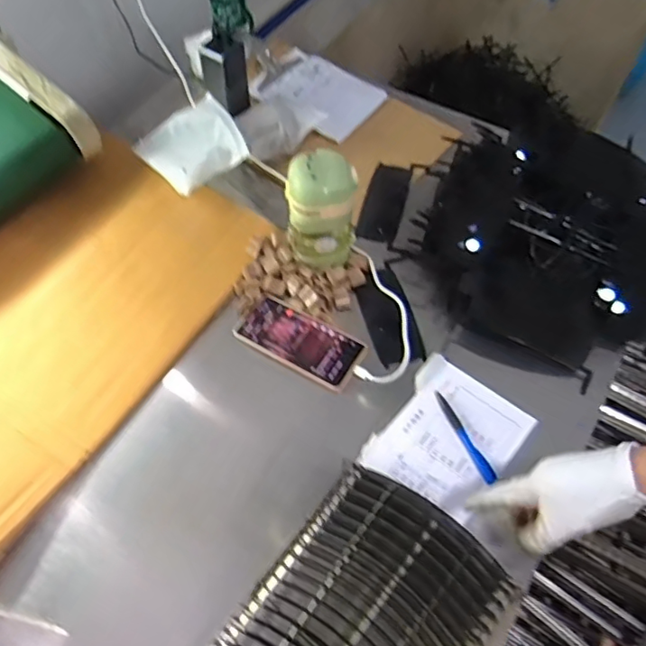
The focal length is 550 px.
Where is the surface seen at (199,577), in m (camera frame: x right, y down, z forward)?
(-0.136, 0.282, 0.596)

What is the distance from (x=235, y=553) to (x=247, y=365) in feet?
0.730

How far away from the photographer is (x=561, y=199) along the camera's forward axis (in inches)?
30.02

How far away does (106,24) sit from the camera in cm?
103.4

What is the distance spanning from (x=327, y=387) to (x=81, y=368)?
31.7 cm

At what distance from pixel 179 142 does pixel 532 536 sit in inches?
27.22

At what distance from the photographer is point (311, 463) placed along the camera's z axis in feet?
2.144

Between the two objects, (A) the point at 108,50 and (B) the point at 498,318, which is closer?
(B) the point at 498,318

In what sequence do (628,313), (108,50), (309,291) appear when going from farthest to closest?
(108,50) → (628,313) → (309,291)

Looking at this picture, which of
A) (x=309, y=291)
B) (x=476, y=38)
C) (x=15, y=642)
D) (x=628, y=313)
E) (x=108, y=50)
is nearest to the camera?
(x=15, y=642)

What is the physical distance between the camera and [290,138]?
2.823ft

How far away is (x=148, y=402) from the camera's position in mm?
674

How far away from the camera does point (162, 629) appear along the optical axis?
1.874 feet

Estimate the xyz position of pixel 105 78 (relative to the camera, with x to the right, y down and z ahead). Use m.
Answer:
(-0.433, -0.484, 1.093)

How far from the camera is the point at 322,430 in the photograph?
2.175ft

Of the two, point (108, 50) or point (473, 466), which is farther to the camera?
point (108, 50)

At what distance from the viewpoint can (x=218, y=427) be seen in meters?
0.663

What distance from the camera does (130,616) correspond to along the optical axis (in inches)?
22.36

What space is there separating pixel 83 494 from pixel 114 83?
0.854 meters

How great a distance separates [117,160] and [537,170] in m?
0.614

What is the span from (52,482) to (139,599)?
0.529 ft

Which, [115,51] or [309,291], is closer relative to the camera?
[309,291]

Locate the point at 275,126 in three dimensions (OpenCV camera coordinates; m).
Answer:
(-0.075, -0.308, 0.875)
